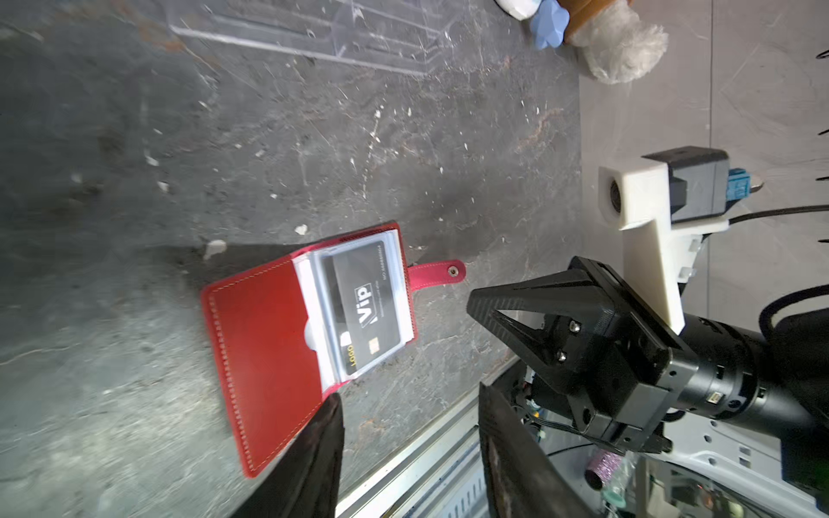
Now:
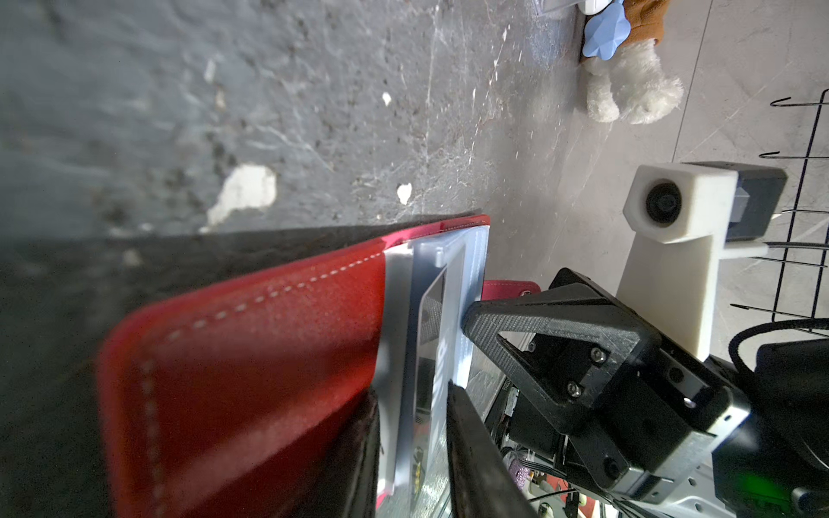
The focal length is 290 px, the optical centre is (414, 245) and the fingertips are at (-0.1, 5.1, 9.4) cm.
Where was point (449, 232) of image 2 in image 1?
[346, 241]
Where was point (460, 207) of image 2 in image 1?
[363, 224]
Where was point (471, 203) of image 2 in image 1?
[378, 219]
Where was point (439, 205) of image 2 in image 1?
[337, 228]
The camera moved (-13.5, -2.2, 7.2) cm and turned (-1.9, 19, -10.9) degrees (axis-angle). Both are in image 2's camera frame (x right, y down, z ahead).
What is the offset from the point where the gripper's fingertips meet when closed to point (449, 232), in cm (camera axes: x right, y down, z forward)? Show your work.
Same point in image 1: (346, 241)
Lens distortion: small
Corrected for the turn = (346, 241) rotated by (1.9, -19, 10.9) degrees = (235, 205)
Parallax in x = 235 - 449 = -214 px
Pixels from centre = 235 - 414 = -179 px
Depth = (focal length × move right - pixels from centre × move ahead) / parallax = (290 × (-13.5) - (-179) × 7.2) / (-214) = (-3915 - (-1288.8)) / (-214) = -2626.2 / (-214) = 12.3 cm
Right of the camera = (x - centre x) × depth / focal length = (449 - 414) × 12.3 / 290 = 1.5 cm
Down from the camera = (y - centre y) × depth / focal length = (232 - 245) × 12.3 / 290 = -0.6 cm
Offset = (right, down, depth) - fingertips = (1.5, -0.6, 12.3) - (-0.1, 5.1, 9.4) = (1.6, -5.7, 2.9) cm
Between the fingers? no
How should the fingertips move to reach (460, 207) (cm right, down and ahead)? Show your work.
Same point in image 1: (363, 224)
Lens distortion: small
Corrected for the turn = (363, 224) rotated by (1.9, -19, 10.9) degrees = (261, 191)
Parallax in x = 261 - 460 = -199 px
Pixels from centre = 261 - 414 = -153 px
Depth = (focal length × move right - pixels from centre × move ahead) / parallax = (290 × (-13.5) - (-153) × 7.2) / (-199) = (-3915 - (-1101.6)) / (-199) = -2813.4 / (-199) = 14.1 cm
Right of the camera ≈ 2.3 cm
Down from the camera ≈ -1.7 cm
Offset = (right, down, depth) - fingertips = (2.3, -1.7, 14.1) - (-0.1, 5.1, 9.4) = (2.4, -6.8, 4.7) cm
Between the fingers? no
